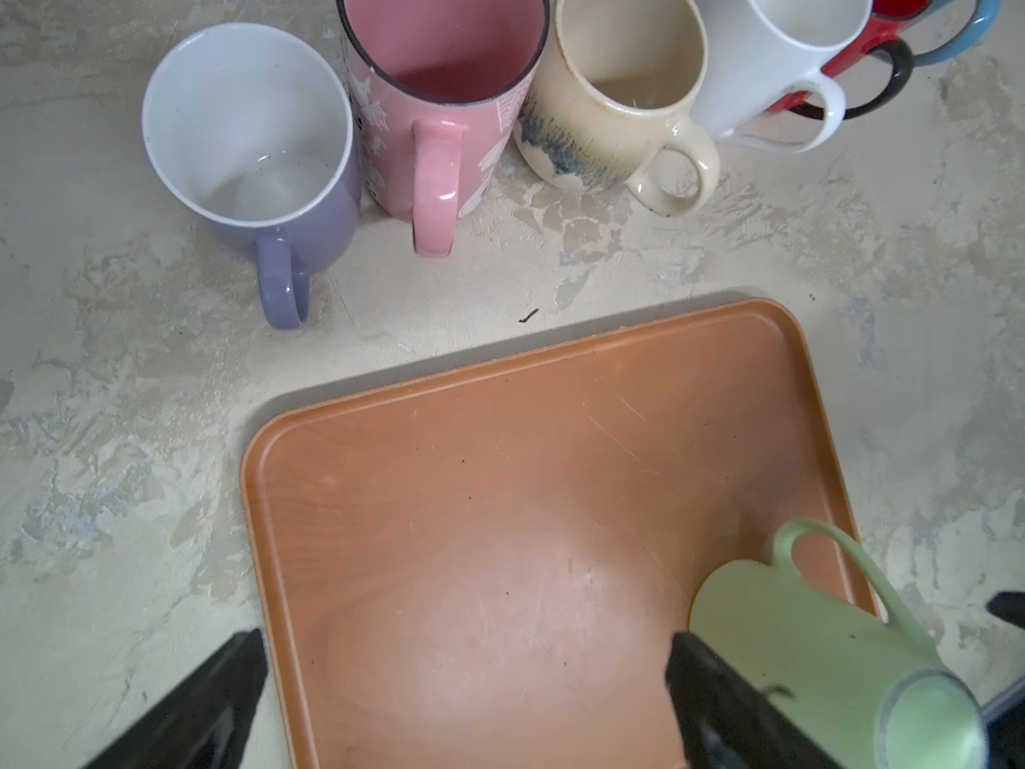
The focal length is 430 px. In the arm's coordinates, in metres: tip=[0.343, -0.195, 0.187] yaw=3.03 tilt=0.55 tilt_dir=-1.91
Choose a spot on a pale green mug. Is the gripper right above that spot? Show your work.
Pale green mug: pixel (856, 677)
Where the gripper would land: (422, 479)
Gap right in the picture ≈ 0.190 m
Gap up in the picture ≈ -0.071 m
Picture right, in the arm's axes = (cos(yaw), sin(yaw)) = (cos(3.03), sin(3.03)) = (-0.994, 0.111)
Picture up, in the arm's axes = (-sin(yaw), cos(yaw)) = (-0.111, -0.994)
Move = gap right * picture right + gap up * picture up = 0.190 * (-0.994, 0.111) + (-0.071) * (-0.111, -0.994) = (-0.181, 0.092) m
Goal = tip + move = (0.343, -0.195) + (-0.181, 0.092) = (0.162, -0.103) m
Distance to move = sqrt((-0.181)^2 + 0.092^2) = 0.203 m
Lined up (within 0.02 m)? 0.203 >= 0.02, so no
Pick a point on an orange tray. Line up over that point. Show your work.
Orange tray: pixel (497, 516)
Where the gripper would land: (422, 479)
Gap right in the picture ≈ 0.046 m
Gap up in the picture ≈ -0.022 m
Picture right, in the arm's axes = (cos(yaw), sin(yaw)) = (cos(3.03), sin(3.03)) = (-0.994, 0.111)
Picture up, in the arm's axes = (-sin(yaw), cos(yaw)) = (-0.111, -0.994)
Move = gap right * picture right + gap up * picture up = 0.046 * (-0.994, 0.111) + (-0.022) * (-0.111, -0.994) = (-0.043, 0.027) m
Goal = tip + move = (0.343, -0.195) + (-0.043, 0.027) = (0.300, -0.168) m
Distance to move = sqrt((-0.043)^2 + 0.027^2) = 0.051 m
Lined up before the move (within 0.02 m)? 0.051 >= 0.02, so no
